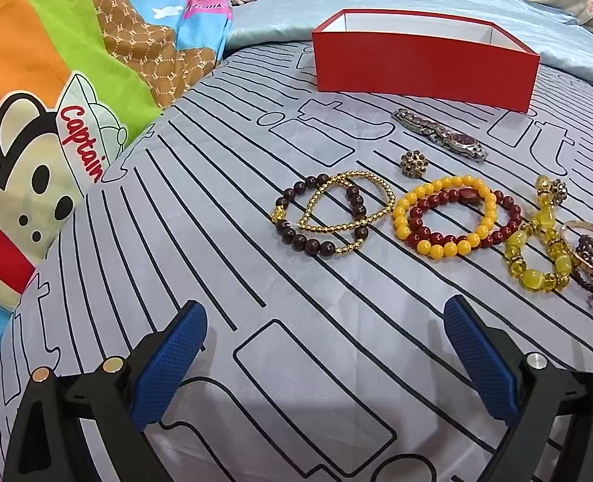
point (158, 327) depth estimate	143 millimeters
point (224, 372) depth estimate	126 millimeters
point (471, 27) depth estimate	294 millimeters
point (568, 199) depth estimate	149 millimeters
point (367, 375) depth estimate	116 millimeters
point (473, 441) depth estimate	86 millimeters
